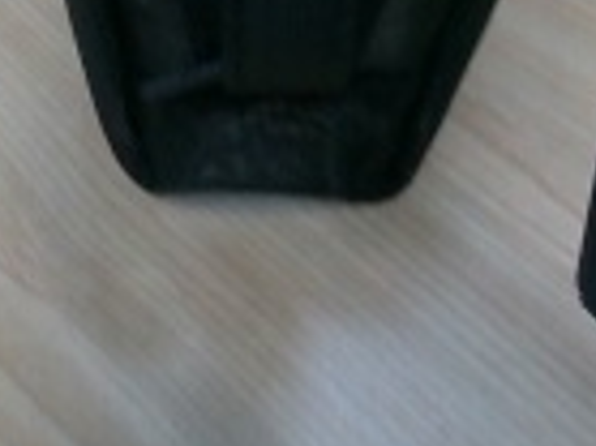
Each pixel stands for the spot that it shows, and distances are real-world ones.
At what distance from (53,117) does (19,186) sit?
0.02 meters

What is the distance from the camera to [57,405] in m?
0.16

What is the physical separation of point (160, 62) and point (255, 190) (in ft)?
0.13

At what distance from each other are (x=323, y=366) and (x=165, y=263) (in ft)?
0.11

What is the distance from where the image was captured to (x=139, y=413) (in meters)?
0.16

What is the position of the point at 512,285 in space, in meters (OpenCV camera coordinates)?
(0.038, 0.011, 0.178)

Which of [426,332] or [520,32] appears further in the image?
[520,32]

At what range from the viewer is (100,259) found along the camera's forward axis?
174 mm

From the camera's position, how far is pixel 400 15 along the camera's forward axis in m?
0.15

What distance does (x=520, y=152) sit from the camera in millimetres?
195

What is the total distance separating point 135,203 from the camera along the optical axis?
0.18 metres

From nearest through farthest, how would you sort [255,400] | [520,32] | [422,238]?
1. [255,400]
2. [422,238]
3. [520,32]

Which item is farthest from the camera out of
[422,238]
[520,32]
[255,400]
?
[520,32]

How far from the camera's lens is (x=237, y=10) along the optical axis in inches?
5.29

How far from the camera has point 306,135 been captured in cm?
16.7

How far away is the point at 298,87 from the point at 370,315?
0.148 ft

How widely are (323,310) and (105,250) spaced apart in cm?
4.2

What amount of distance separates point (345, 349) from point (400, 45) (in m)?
0.05

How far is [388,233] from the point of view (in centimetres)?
18.2

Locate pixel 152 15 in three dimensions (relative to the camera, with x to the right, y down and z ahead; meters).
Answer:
(-0.023, -0.032, 0.141)

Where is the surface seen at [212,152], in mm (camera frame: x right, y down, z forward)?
(-16, -13, 169)

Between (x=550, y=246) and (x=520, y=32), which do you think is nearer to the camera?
(x=550, y=246)
